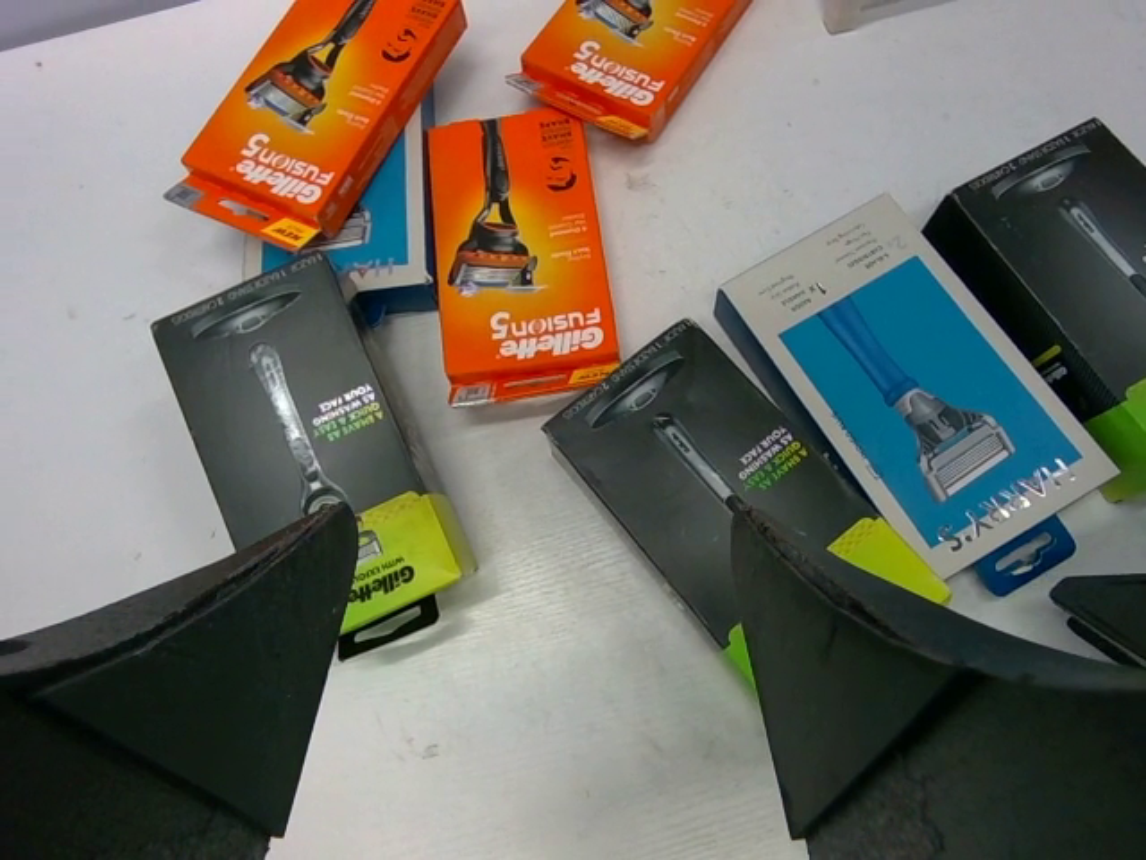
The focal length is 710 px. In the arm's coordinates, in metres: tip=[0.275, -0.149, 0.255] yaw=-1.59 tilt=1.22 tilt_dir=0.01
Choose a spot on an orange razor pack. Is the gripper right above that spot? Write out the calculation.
Orange razor pack: pixel (618, 63)
Spot straight below the gripper: (594, 615)
Error right in the image ≈ 0.016 m
Error up in the image ≈ 0.337 m
Image right, in the arm's axes = (cos(yaw), sin(yaw)) = (cos(-1.59), sin(-1.59)) = (-0.019, -1.000)
Image up, in the arm's axes = (-sin(yaw), cos(yaw)) = (1.000, -0.019)
Move = error right × image right + error up × image up = 0.016 × (-0.019, -1.000) + 0.337 × (1.000, -0.019) = (0.337, -0.022) m
Target = tip + move = (0.275, -0.149) + (0.337, -0.022) = (0.612, -0.171) m
Length of the move = √(0.337² + (-0.022)²) = 0.338 m
Lined up (within 0.02 m)? 0.338 ≥ 0.02, so no
